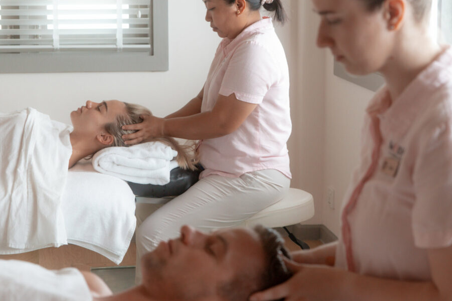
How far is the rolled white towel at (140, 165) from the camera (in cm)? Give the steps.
Opposite edges: (91, 163), (178, 164)
Actual span ≈ 31.7 cm
Apparent span = √((178 − 91)² + (164 − 163)²) = 87 px
Focal length ≈ 640 px
Depth = focal length × actual span / apparent span = 640 × 31.7 / 87 = 233.2 cm
